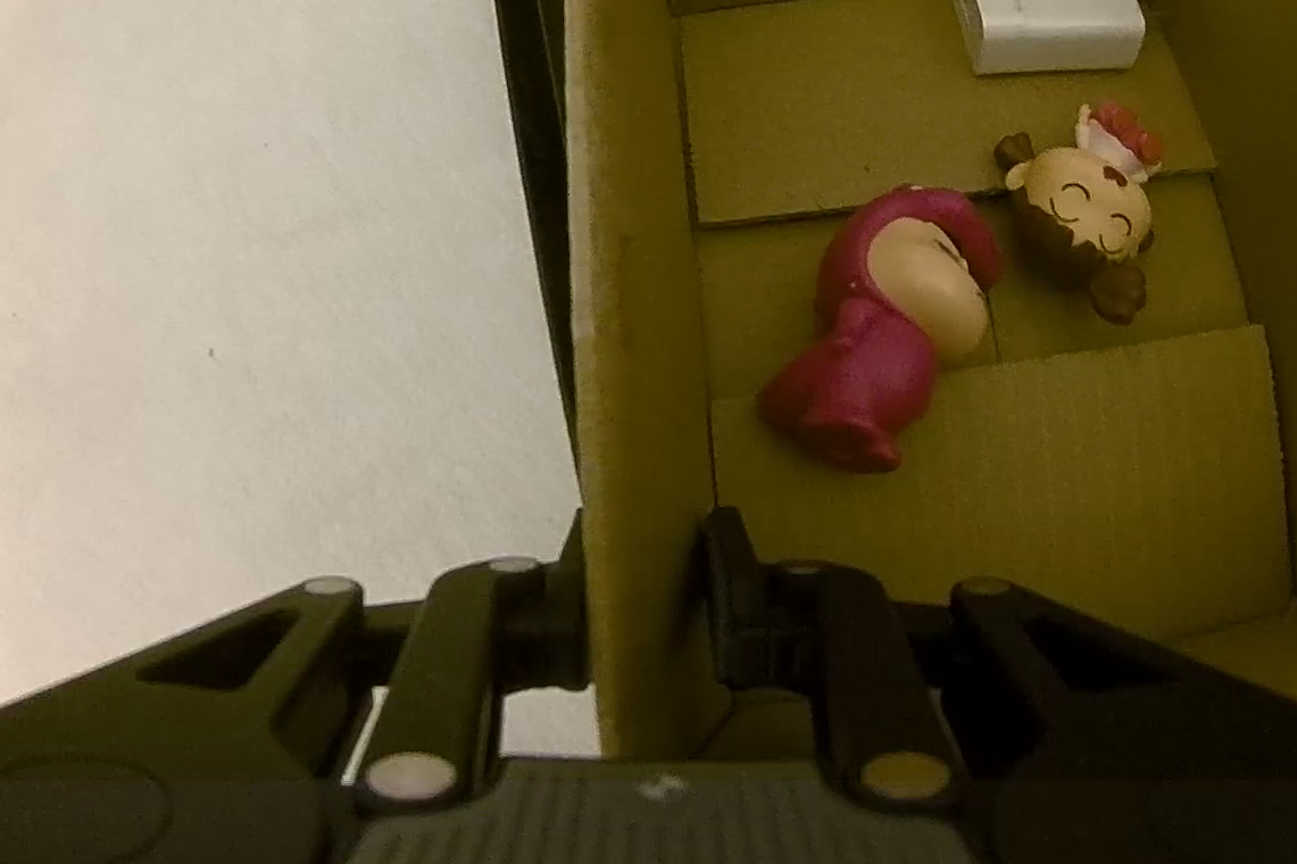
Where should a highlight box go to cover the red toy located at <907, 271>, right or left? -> Right
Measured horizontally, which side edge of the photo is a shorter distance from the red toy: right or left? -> Right
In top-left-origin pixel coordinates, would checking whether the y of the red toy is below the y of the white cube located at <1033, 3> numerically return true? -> No
